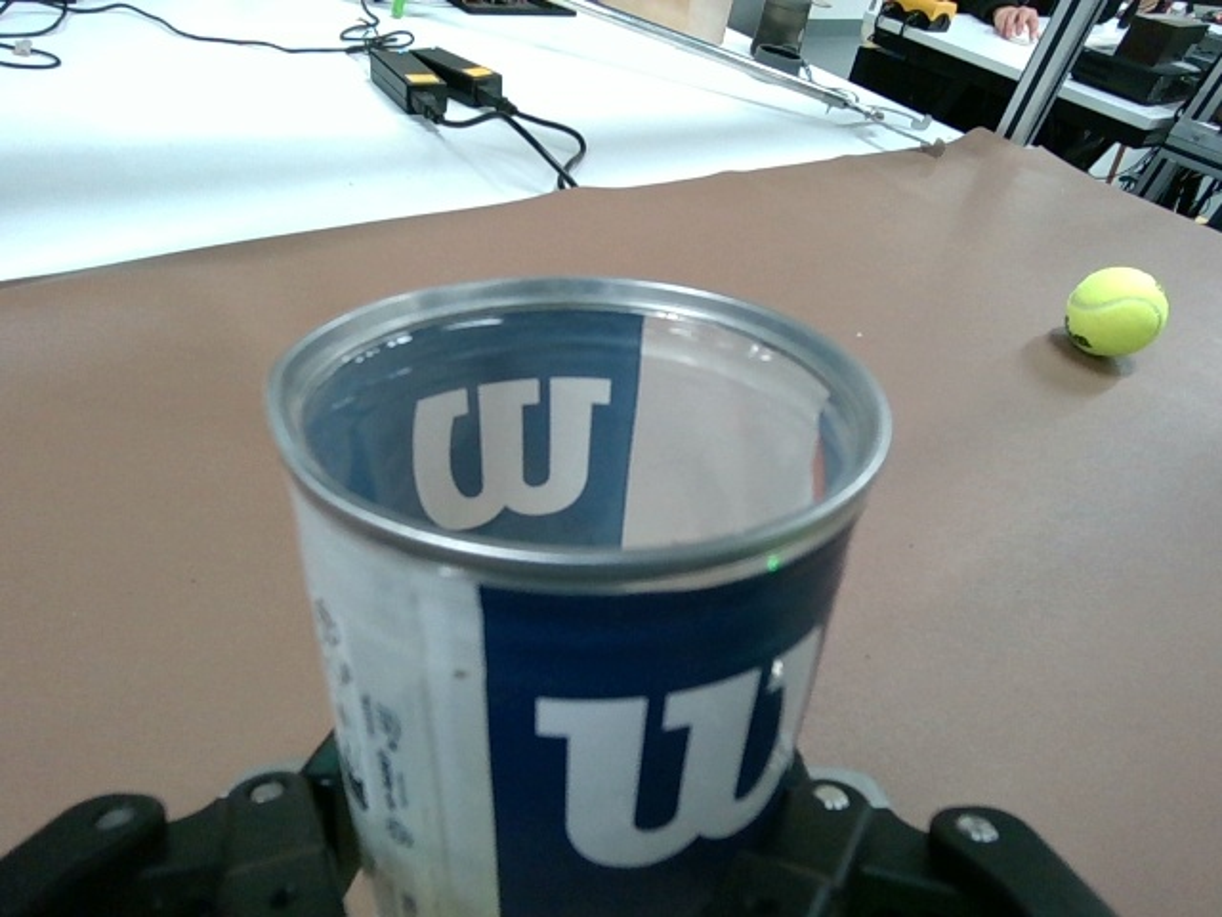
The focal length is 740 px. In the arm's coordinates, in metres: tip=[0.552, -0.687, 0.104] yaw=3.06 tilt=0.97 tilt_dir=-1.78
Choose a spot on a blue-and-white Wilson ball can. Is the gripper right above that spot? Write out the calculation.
Blue-and-white Wilson ball can: pixel (579, 491)
Spot straight below the gripper: (527, 914)
Error right in the picture ≈ -0.006 m, after correcting for the viewing angle (in raw pixels, the point is right of the landing spot)
Error up in the picture ≈ 0.027 m
Picture right, in the arm's axes = (cos(yaw), sin(yaw)) = (cos(3.06), sin(3.06)) = (-0.997, 0.082)
Picture up, in the arm's axes = (-sin(yaw), cos(yaw)) = (-0.082, -0.997)
Move = error right * picture right + error up * picture up = -0.006 * (-0.997, 0.082) + 0.027 * (-0.082, -0.997) = (0.004, -0.027) m
Goal = tip + move = (0.552, -0.687) + (0.004, -0.027) = (0.556, -0.714) m
Distance to move = sqrt(0.004^2 + (-0.027)^2) = 0.027 m
Lined up (within 0.02 m)? 0.027 >= 0.02, so no
